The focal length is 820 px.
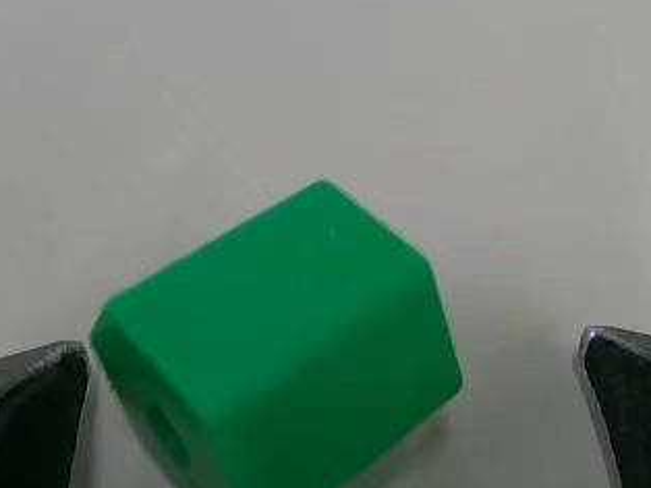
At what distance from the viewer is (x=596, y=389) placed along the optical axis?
99mm

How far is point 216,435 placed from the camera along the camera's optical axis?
0.074 meters

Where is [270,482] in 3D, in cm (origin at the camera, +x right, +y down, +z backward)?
(-0.5, 2.3, -7.8)

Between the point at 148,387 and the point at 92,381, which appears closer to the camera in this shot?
the point at 148,387

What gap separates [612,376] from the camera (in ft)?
0.304

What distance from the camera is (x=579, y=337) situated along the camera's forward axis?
0.107 metres

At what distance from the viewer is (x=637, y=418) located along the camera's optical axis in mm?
87

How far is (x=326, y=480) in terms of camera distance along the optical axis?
0.271ft

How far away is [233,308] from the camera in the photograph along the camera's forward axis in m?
0.083

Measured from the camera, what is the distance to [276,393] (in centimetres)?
7.8

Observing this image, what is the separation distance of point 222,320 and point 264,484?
1.7cm

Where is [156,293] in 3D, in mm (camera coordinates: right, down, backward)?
(-18, 5, -85)

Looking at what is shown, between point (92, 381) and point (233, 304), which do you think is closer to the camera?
point (233, 304)

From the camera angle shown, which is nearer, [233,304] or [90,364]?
[233,304]

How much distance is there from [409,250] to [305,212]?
0.013m

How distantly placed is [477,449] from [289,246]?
35mm

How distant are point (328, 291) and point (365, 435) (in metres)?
0.016

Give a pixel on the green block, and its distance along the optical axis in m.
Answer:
(287, 354), 0.079 m
